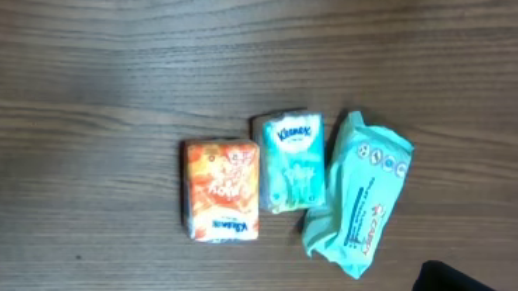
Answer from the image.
[request] If a tool sweeps the teal wipes pack located at (371, 153) rightward in the camera image, does the teal wipes pack located at (371, 153) get closer to the teal tissue pack located at (287, 131)?
[reply] no
[request] Reading the objects left to right like words in a sentence, does the teal wipes pack located at (371, 153) come after or before the orange tissue pack located at (221, 160)?
[reply] after
